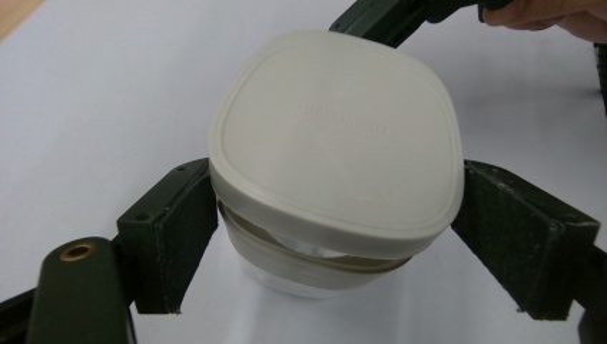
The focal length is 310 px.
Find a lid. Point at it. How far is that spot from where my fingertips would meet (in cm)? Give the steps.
Where the fingertips would meet: pixel (331, 177), depth ≈ 11.2 cm
Lid: pixel (335, 146), depth ≈ 8.1 cm
Forward = object depth - fingertip depth = 8.1 - 11.2 = -3.1 cm
Right of the fingertips ≈ -0.1 cm
Down from the fingertips ≈ -0.8 cm
Distance = √(forward² + right² + down²) = √((-3.1)² + (-0.1)² + (-0.8)²) = 3.2 cm
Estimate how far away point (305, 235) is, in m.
0.074
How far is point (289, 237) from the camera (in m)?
0.076
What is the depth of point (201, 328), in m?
0.174
